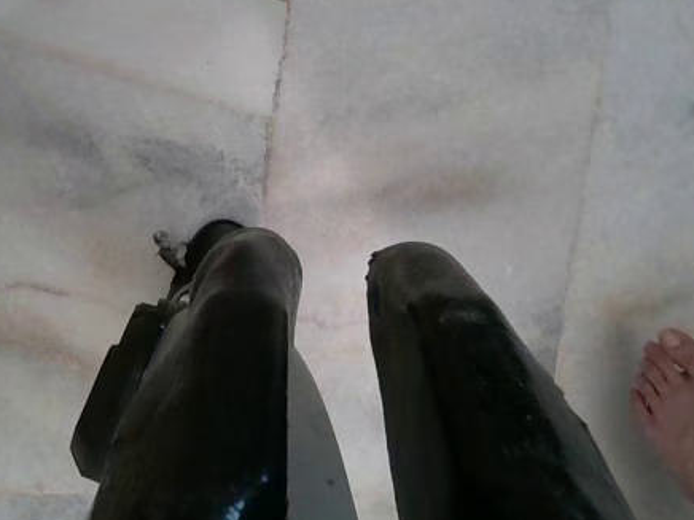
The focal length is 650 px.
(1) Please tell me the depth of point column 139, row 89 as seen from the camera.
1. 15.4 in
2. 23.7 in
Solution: 2. 23.7 in
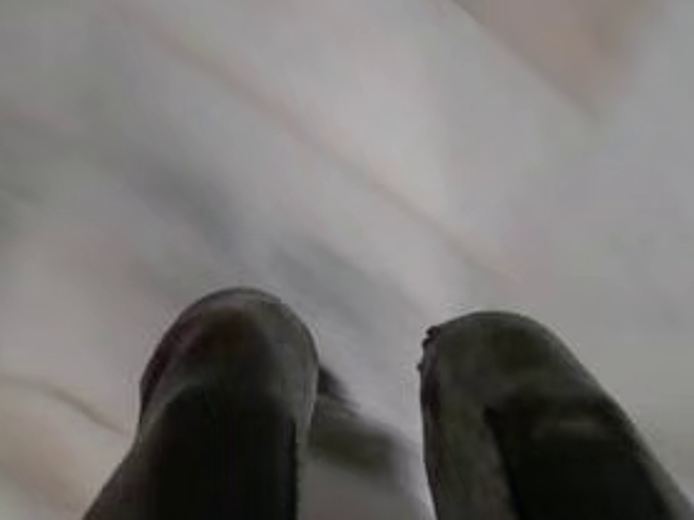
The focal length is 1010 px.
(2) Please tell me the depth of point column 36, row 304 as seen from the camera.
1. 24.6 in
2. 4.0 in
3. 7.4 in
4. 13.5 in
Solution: 1. 24.6 in
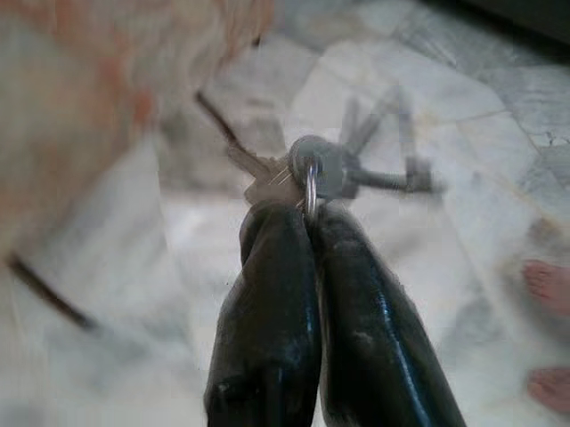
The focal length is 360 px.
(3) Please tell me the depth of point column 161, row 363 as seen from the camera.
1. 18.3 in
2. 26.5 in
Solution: 2. 26.5 in
